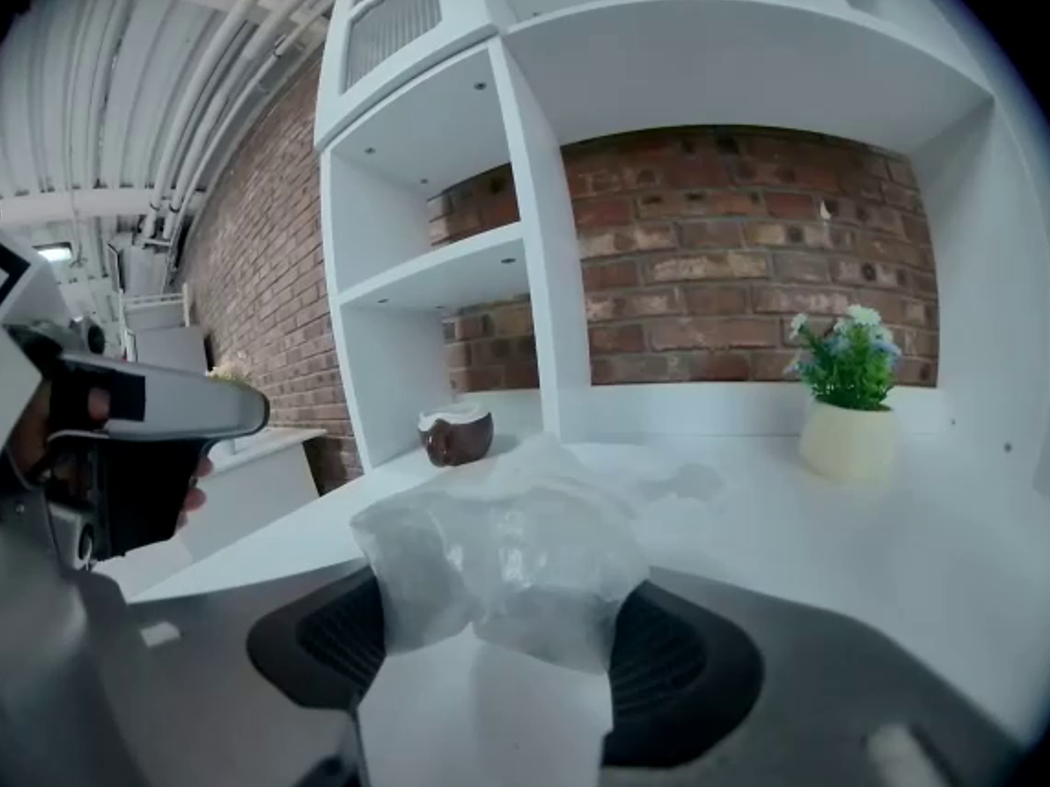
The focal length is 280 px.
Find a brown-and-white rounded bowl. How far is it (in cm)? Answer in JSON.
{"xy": [459, 437], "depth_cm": 32.4}
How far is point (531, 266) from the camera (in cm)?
20.5
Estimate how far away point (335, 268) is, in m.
0.303
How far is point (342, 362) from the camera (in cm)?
34.0
